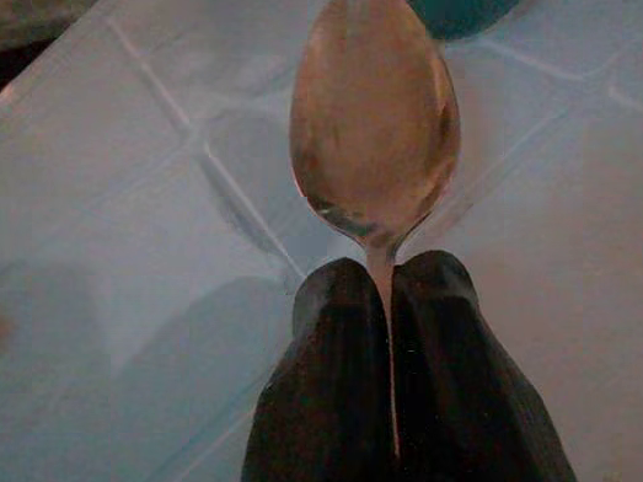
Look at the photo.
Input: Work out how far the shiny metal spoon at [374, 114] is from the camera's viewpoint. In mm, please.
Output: 115 mm
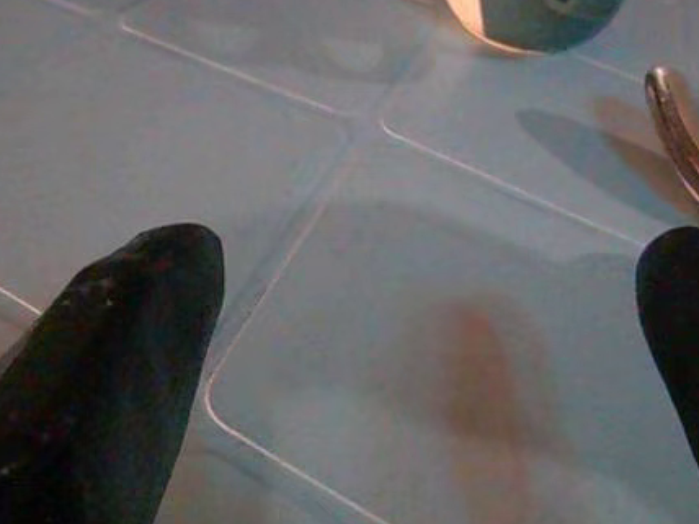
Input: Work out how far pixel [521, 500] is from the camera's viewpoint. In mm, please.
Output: 115 mm
